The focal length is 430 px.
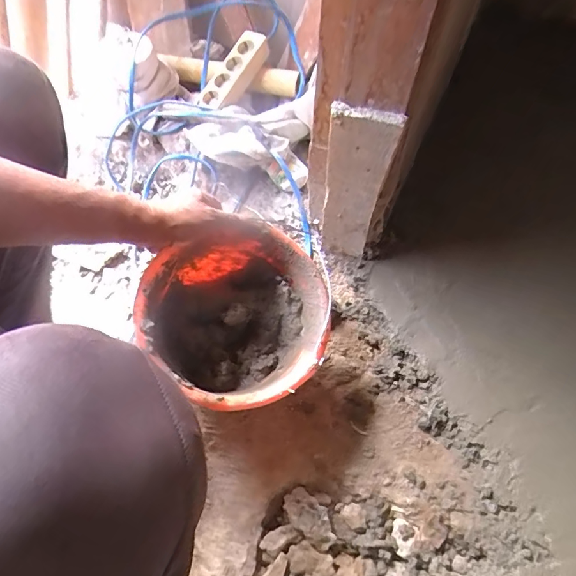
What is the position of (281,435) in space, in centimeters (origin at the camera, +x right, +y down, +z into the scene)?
(-0.9, 21.0, 61.9)

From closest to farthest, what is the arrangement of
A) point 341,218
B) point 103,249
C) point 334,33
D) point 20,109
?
point 20,109, point 334,33, point 341,218, point 103,249

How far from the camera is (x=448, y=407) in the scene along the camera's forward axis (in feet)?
2.038

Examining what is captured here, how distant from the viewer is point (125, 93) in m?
0.864

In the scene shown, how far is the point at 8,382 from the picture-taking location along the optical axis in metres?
0.152

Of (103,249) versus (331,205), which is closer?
(331,205)

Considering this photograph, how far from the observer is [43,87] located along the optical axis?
1.532ft

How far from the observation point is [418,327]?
68.9 centimetres

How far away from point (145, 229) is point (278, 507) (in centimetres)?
41.0

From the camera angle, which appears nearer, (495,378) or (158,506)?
(158,506)

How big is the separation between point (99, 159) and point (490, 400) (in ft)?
2.960

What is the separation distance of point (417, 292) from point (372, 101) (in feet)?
1.036

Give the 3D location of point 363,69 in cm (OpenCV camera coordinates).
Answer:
(8.9, -26.0, 51.5)

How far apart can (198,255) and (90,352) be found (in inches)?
16.35

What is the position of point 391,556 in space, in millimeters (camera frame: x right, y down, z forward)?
(131, 342, 551)

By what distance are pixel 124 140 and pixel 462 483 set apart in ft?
2.889

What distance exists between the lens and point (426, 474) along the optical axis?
58.6 cm

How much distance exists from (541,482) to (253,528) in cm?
37.6

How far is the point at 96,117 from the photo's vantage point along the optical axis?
3.014ft

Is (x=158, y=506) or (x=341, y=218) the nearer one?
(x=158, y=506)

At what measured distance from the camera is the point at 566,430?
0.598 m

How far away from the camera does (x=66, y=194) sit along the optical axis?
0.431 m

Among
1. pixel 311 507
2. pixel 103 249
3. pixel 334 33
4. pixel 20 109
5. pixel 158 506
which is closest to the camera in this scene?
pixel 158 506
